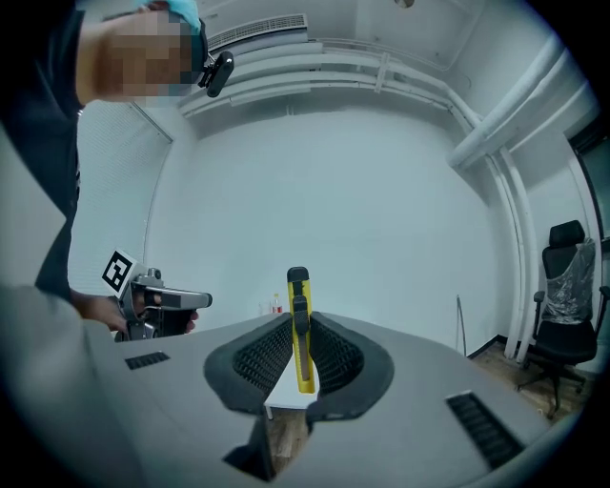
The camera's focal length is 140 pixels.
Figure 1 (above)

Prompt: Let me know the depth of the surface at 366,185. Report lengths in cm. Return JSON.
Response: {"answer_cm": 103.6}

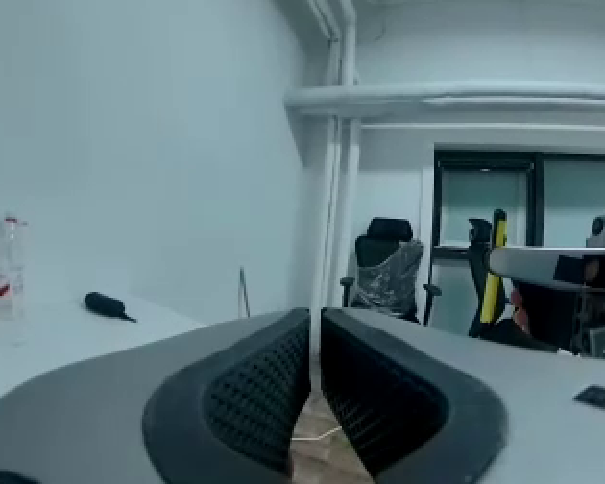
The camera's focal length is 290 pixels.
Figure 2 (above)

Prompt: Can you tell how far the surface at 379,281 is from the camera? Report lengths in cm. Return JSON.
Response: {"answer_cm": 224.8}

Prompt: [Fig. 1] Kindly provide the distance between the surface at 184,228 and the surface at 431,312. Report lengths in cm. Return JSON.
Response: {"answer_cm": 216.3}

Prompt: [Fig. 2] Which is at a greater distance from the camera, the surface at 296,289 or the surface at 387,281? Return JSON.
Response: {"answer": "surface at 296,289"}

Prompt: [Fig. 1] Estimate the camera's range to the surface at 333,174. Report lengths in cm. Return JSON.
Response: {"answer_cm": 106.6}

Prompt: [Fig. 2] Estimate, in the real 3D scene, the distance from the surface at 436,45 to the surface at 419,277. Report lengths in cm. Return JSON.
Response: {"answer_cm": 196.0}

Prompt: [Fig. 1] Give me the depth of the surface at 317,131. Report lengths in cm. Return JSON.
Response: {"answer_cm": 115.6}

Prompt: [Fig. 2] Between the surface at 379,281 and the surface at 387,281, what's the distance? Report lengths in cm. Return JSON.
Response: {"answer_cm": 5.9}

